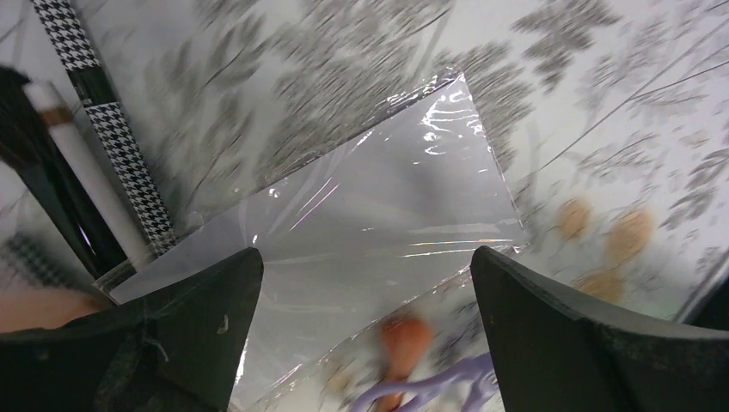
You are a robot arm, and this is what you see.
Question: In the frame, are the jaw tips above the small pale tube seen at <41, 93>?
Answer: no

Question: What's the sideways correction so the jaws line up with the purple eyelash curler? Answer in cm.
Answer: right by 5.0 cm

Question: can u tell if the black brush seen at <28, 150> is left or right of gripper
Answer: left

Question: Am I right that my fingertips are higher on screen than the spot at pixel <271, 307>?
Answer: yes

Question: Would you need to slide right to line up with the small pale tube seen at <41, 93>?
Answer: no

